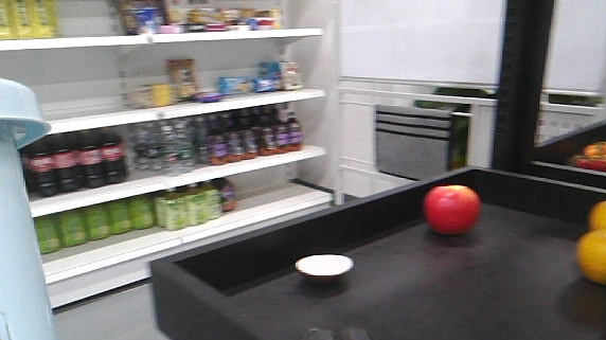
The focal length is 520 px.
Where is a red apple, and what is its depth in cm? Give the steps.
Position in the image: (450, 206)
Edges: (424, 209), (480, 209)
Size in the image = 480 - 424 = 56 px
Actual size ≈ 10.0 cm
Distance = focal length × actual size / size in the image = 520 × 10.0 / 56 = 92.9 cm
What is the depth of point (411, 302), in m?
0.729
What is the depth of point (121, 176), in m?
2.423
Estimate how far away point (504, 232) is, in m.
0.969
